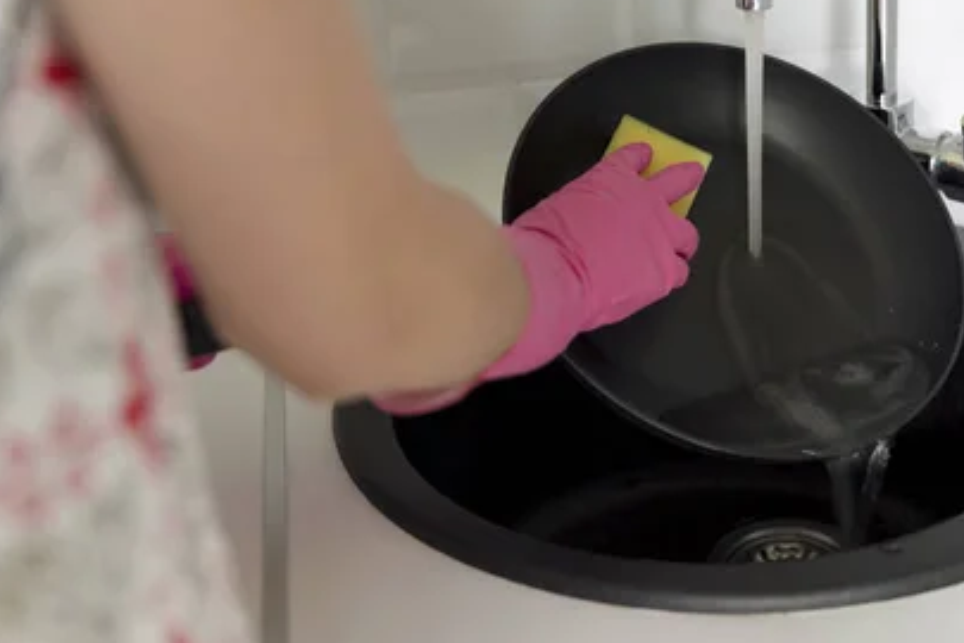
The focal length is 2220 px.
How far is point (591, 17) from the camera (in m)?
1.42
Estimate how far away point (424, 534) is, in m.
1.09
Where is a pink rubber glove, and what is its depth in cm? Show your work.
Position in the image: (589, 263)
Edges: (401, 415), (693, 163)
Span in the image = √((693 − 401)² + (415 − 163)²) = 386 px
Physical span ≈ 20.1 cm
Distance = focal length × physical span / span in the image = 2220 × 20.1 / 386 = 115.6 cm
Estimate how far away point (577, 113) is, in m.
1.32
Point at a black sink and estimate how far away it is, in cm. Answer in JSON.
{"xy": [729, 517], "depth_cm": 135.2}
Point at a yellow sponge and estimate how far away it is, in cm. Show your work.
Position in the image: (660, 153)
Edges: (620, 122), (696, 191)
Span in the image = √((696 − 620)² + (191 − 122)²) = 103 px
Physical span ≈ 6.1 cm
Distance = focal length × physical span / span in the image = 2220 × 6.1 / 103 = 131.5 cm
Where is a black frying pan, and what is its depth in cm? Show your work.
Position in the image: (810, 286)
Edges: (596, 63), (905, 420)
Span in the image = √((905 − 596)² + (420 − 63)²) = 472 px
Physical span ≈ 27.9 cm
Distance = focal length × physical span / span in the image = 2220 × 27.9 / 472 = 131.2 cm
